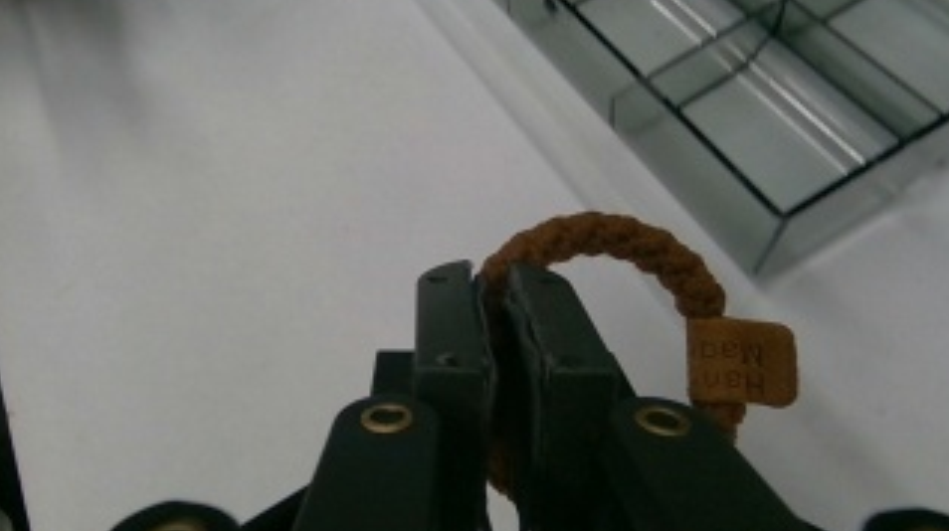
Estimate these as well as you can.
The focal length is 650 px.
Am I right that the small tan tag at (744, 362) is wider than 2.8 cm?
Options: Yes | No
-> No
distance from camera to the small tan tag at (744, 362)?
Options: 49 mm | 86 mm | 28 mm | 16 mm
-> 86 mm
